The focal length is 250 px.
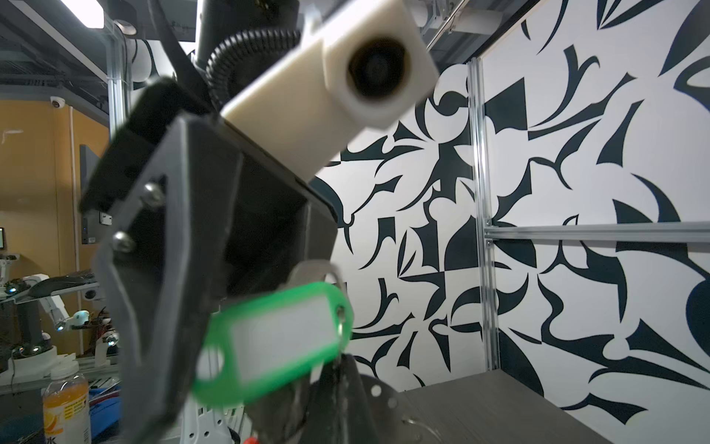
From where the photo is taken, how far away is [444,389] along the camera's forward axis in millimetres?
698

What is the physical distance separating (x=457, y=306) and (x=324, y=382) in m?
0.87

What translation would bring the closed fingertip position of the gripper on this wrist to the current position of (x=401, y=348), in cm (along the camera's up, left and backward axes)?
(-31.6, -19.9, -68.6)

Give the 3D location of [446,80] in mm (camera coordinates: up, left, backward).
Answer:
(453, -365, -835)

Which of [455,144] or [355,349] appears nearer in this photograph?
[355,349]

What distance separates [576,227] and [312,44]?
0.73 m

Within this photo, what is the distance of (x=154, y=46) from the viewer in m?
0.66

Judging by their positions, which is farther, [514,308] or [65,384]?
[514,308]

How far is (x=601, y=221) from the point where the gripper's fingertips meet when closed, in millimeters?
719

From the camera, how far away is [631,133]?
0.48m

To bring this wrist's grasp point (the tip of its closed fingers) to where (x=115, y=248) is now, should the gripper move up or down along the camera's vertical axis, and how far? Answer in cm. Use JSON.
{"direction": "up", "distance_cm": 4.3}

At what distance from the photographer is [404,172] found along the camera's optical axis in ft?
2.61

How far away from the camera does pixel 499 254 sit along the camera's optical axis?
0.80 meters

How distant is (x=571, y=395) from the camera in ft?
1.98

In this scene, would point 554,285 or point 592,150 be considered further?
point 554,285

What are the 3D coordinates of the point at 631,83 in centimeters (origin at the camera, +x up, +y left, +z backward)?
(25.6, -56.9, -48.3)

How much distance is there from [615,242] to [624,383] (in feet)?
0.89

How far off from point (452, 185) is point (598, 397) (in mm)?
591

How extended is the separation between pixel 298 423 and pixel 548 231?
2.506 feet

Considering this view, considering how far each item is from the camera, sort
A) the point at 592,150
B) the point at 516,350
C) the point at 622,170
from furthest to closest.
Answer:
1. the point at 516,350
2. the point at 592,150
3. the point at 622,170

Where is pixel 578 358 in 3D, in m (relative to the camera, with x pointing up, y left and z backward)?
(-0.297, -0.571, -0.589)

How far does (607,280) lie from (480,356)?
43.8cm

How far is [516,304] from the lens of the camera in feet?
2.45

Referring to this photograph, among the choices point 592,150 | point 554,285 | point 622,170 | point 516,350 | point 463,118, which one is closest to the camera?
point 622,170

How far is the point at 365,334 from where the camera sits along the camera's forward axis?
75.9 centimetres

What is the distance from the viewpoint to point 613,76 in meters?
0.51

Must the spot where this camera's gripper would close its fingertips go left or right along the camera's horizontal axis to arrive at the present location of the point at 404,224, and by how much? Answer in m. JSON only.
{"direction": "right", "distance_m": 0.210}
